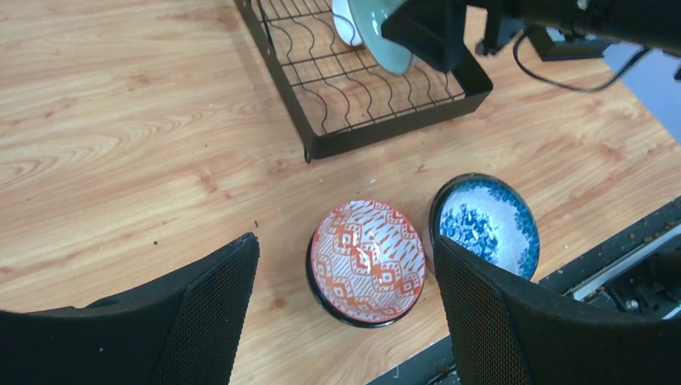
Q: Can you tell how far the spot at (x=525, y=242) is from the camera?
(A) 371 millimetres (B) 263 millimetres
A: A
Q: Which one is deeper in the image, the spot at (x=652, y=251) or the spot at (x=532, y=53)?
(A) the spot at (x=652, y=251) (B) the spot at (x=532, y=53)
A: B
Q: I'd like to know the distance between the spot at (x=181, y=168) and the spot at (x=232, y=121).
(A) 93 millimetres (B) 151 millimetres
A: A
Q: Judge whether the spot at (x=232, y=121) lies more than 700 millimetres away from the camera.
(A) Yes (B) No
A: B
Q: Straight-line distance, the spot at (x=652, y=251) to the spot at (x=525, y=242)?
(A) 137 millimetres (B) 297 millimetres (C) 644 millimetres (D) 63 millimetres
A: B
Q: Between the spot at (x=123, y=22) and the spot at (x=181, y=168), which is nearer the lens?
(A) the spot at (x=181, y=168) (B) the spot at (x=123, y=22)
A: A
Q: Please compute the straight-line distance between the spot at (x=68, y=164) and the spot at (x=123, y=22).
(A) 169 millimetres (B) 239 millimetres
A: B
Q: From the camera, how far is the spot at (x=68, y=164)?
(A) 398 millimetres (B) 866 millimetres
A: A
